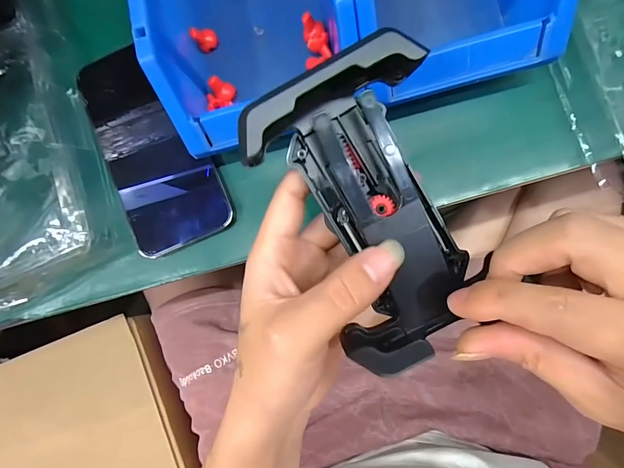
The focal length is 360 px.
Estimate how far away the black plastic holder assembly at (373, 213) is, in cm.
16.3
